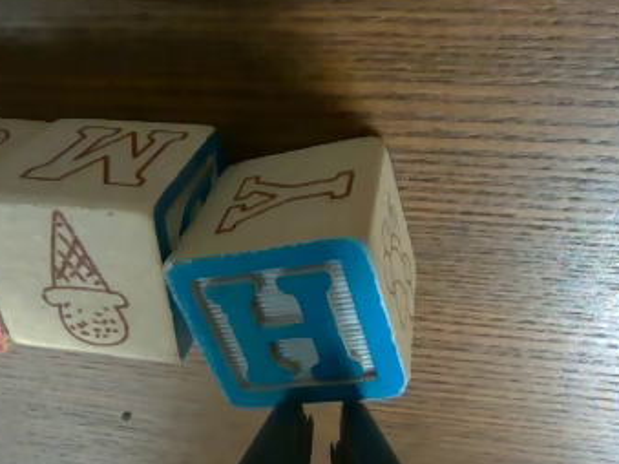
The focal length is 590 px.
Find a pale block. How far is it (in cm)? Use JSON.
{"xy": [289, 267], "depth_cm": 7.9}
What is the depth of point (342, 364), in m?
0.09
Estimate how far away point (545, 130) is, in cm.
9.6
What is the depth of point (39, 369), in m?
0.15
